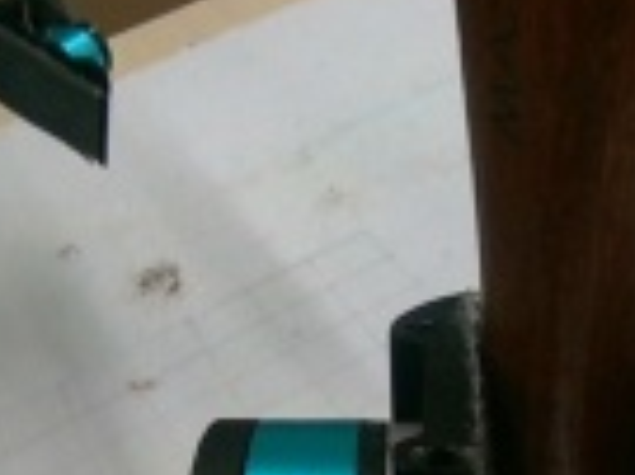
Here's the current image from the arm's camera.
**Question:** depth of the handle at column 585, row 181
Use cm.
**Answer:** Its depth is about 7.5cm.

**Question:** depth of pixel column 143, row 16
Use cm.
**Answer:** Its depth is about 190.4cm.

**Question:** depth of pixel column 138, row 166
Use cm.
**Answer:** Its depth is about 46.2cm.

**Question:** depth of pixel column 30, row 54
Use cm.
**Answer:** Its depth is about 27.0cm.

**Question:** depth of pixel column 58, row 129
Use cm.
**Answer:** Its depth is about 27.7cm.

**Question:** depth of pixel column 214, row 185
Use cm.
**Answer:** Its depth is about 43.4cm.

